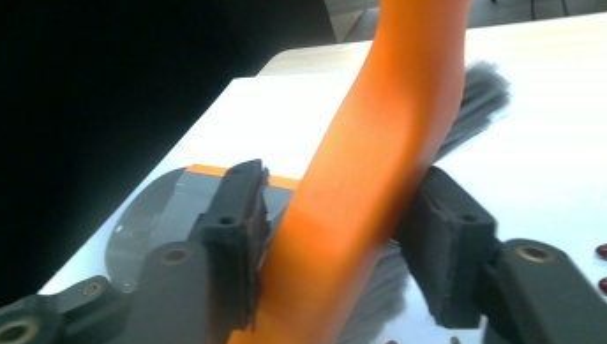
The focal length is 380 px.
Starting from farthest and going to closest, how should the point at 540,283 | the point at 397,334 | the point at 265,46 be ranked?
the point at 265,46 → the point at 397,334 → the point at 540,283

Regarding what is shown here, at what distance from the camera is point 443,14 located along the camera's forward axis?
6.9 cm

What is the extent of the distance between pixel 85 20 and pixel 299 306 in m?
0.892

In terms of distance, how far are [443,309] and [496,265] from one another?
1.5 cm

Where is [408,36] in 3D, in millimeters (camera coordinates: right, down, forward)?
(20, -26, 72)

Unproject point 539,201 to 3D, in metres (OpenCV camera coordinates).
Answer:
(0.144, 0.018, 0.236)

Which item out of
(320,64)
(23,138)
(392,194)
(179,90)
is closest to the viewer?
(392,194)

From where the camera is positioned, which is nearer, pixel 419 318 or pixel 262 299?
pixel 262 299

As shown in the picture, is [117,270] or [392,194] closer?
[392,194]

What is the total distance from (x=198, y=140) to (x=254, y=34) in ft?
2.266

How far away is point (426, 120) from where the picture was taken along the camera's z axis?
3.12 inches

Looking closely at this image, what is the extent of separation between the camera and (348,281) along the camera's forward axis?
0.273 feet

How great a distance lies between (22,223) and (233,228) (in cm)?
85.6

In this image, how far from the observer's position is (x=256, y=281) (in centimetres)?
8.3

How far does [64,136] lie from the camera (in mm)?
765

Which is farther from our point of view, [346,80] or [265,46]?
[265,46]

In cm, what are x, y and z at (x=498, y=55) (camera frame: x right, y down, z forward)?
(18.8, -11.3, 37.1)

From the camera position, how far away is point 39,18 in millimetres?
723

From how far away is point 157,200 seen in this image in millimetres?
399

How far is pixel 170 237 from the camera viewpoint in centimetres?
36.3

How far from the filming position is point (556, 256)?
0.069 meters

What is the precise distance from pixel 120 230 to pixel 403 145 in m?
0.343

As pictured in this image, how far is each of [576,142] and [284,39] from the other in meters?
1.008
